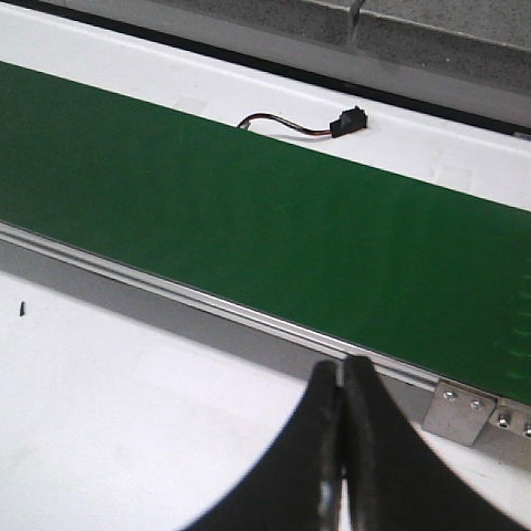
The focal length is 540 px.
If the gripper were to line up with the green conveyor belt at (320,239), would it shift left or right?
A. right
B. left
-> B
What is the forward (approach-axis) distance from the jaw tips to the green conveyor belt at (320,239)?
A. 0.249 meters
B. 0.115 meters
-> A
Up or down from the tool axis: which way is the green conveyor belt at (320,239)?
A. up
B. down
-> B
